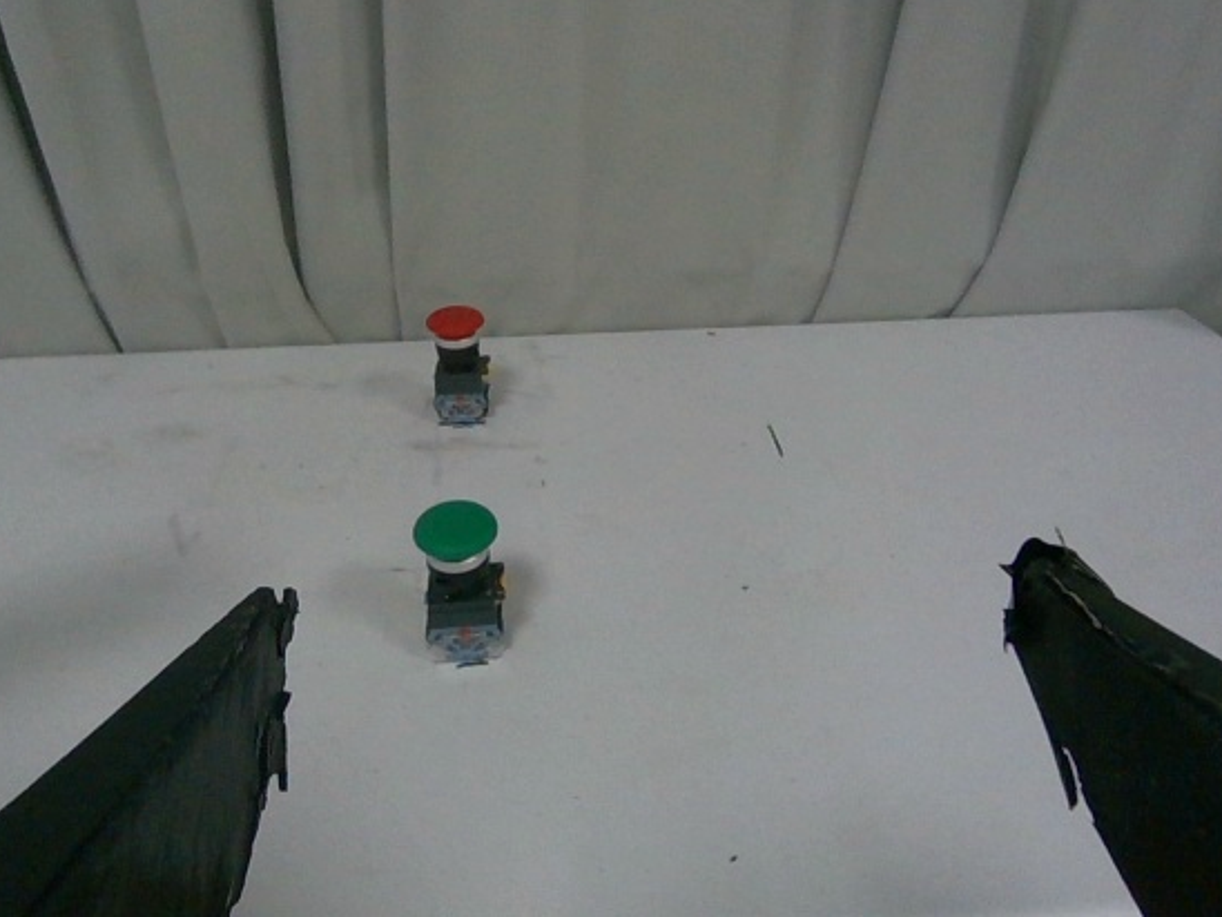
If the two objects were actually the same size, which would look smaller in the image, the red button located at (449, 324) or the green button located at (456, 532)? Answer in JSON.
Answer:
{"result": "the red button"}
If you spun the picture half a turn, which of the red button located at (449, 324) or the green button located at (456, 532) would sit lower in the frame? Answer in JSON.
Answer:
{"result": "the red button"}
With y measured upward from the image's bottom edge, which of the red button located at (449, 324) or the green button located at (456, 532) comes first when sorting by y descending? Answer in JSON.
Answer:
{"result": "the red button"}
